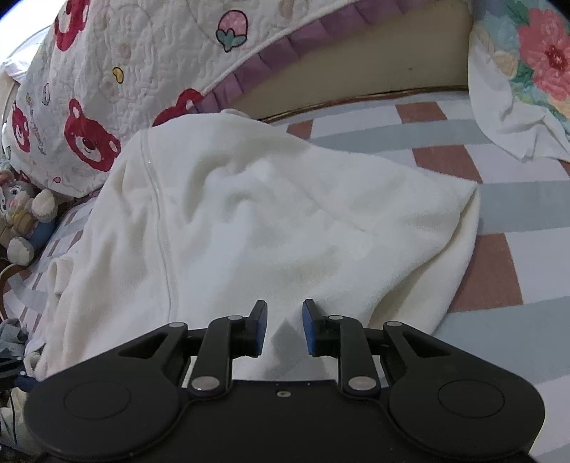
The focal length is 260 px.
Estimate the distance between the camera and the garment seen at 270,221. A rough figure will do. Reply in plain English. I'd say 23cm.
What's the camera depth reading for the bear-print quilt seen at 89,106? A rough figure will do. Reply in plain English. Roughly 47cm from the viewpoint.
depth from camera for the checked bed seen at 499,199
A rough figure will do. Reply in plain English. The camera is 19cm from the checked bed seen at 499,199.
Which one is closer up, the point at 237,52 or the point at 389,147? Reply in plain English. It's the point at 389,147.
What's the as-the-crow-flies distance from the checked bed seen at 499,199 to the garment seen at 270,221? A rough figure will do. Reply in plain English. Around 23cm, point to point.
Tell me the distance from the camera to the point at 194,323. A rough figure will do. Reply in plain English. Maybe 21cm.
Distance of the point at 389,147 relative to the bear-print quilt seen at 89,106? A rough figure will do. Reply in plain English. 70cm
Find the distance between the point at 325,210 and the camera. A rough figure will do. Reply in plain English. It's about 23cm away.
